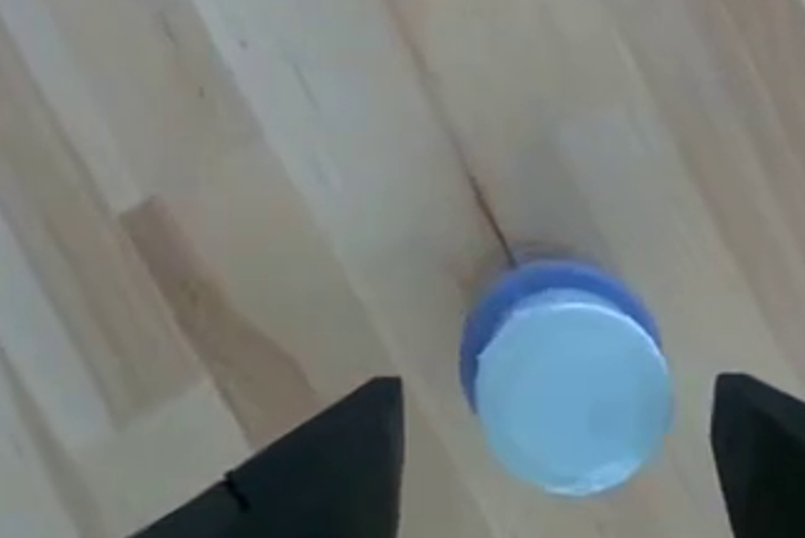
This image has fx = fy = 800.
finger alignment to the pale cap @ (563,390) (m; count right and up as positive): [-0.001, 0.002]
